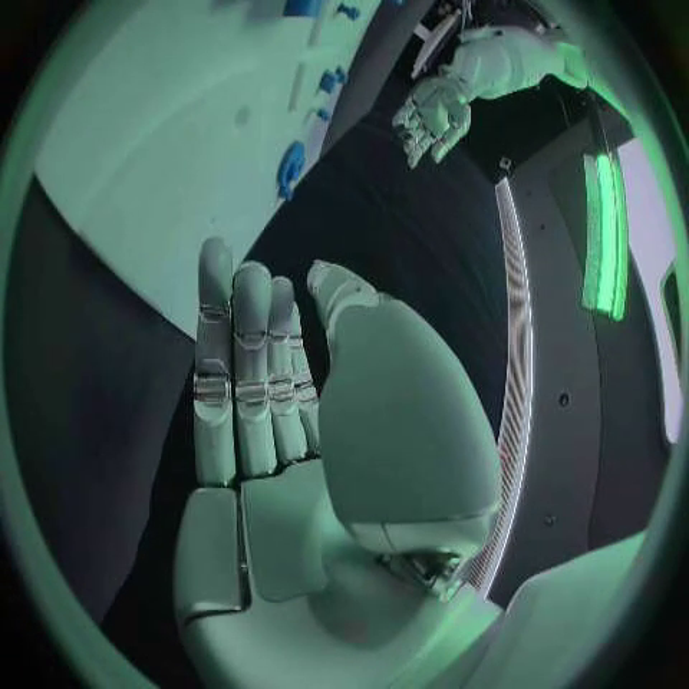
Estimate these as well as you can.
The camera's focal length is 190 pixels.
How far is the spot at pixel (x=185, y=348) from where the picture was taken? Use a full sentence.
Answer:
The camera is separated from the spot at pixel (x=185, y=348) by 205 millimeters.
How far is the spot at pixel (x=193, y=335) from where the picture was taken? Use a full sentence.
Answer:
The camera is separated from the spot at pixel (x=193, y=335) by 211 millimeters.
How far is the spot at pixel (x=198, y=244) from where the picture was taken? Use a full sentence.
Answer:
The camera is separated from the spot at pixel (x=198, y=244) by 153 millimeters.
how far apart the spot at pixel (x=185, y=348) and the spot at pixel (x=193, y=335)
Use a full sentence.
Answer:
The actual distance between the spot at pixel (x=185, y=348) and the spot at pixel (x=193, y=335) is close to 17 millimeters.
